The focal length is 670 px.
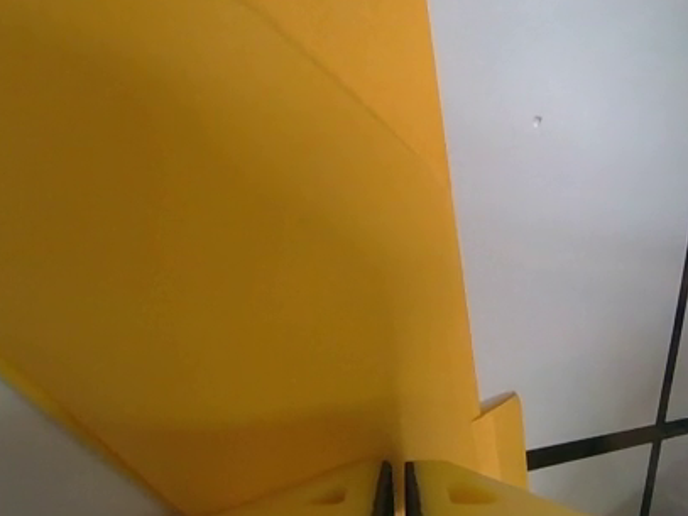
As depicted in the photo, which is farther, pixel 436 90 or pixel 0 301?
pixel 436 90

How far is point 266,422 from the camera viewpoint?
0.080m

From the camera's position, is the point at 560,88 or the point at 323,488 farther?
the point at 560,88

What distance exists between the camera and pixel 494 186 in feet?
0.328

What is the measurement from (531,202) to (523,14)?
0.029 m

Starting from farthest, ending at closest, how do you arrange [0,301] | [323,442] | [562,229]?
[562,229] → [323,442] → [0,301]

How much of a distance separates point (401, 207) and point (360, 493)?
0.036 m

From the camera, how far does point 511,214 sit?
4.07 inches

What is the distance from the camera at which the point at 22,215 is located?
0.063m

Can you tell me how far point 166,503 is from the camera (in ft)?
0.254

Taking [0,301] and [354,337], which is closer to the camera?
[0,301]

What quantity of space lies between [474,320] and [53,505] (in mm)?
61

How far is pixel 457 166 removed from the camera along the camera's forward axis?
9.5cm

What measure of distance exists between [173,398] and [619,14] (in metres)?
0.095

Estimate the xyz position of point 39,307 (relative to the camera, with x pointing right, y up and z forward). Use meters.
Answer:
(-0.029, -0.005, 0.065)

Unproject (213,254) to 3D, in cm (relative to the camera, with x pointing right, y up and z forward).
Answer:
(-1.4, 0.0, 7.3)

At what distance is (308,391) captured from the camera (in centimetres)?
8.3

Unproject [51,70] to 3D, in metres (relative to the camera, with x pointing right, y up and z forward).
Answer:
(-0.026, 0.017, 0.062)

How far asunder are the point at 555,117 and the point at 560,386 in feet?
0.156

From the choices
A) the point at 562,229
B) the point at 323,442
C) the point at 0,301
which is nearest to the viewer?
the point at 0,301

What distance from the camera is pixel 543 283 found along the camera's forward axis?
110 millimetres

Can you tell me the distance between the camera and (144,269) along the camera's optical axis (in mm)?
70

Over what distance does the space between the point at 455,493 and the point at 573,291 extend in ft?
0.165
